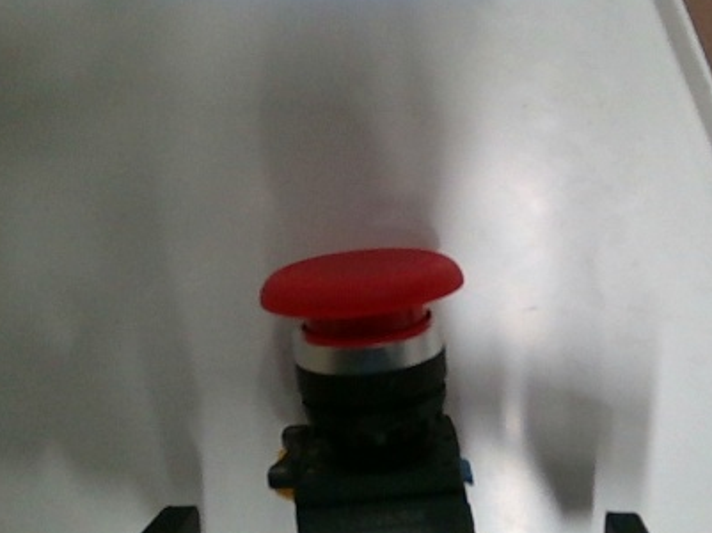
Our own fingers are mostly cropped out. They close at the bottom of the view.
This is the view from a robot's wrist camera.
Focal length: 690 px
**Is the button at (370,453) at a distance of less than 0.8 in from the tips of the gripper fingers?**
No

